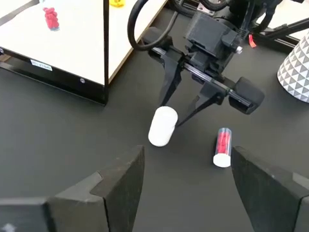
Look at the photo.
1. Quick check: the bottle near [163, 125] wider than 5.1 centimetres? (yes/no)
No.
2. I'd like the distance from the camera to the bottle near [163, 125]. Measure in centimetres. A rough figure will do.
28
